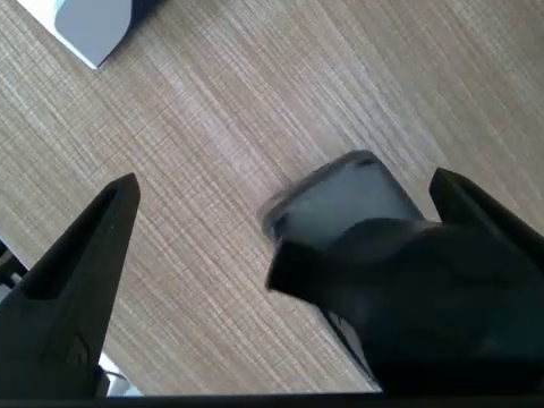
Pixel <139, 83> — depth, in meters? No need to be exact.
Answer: 0.19
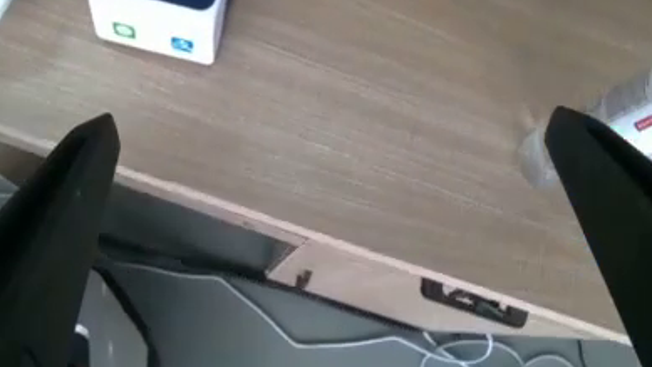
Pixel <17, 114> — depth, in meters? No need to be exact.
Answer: 0.40
